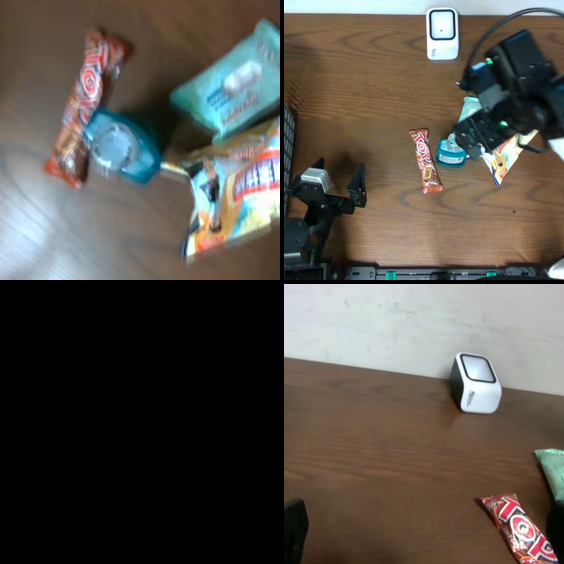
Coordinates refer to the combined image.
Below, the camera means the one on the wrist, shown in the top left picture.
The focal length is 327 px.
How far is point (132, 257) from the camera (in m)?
0.40
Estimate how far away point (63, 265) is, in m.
0.41
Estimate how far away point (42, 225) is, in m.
0.41
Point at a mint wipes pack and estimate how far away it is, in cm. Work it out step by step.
Pixel: (246, 76)
Edge pixels: (221, 58), (266, 114)
Apparent size = sqrt((266 - 221)^2 + (114 - 58)^2) = 72 px
Actual size ≈ 7.5 cm
Depth = focal length * actual size / apparent size = 327 * 7.5 / 72 = 34.1 cm
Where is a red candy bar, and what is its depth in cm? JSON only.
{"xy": [84, 104], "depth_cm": 36.8}
